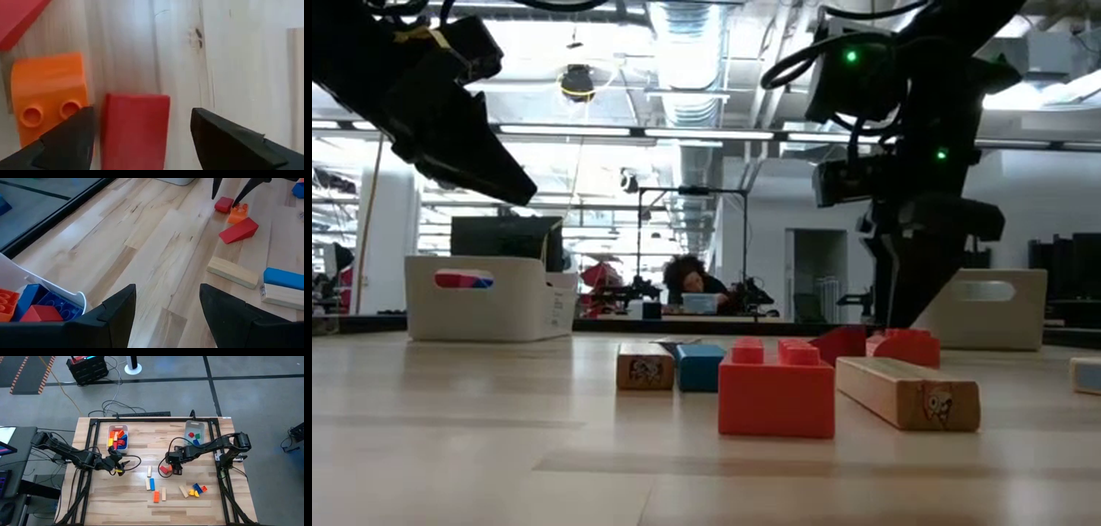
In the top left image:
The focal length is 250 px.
<question>Calculate the end-effector-frame translation, excluding approach, that aligns the gripper with the small red block near (x=136, y=133).</question>
<answer>Left 0.004 m, down 0.006 m</answer>
<question>Give me the range from the camera to the small red block near (x=136, y=133).
[a] 0.063 m [b] 0.109 m</question>
<answer>[b]</answer>
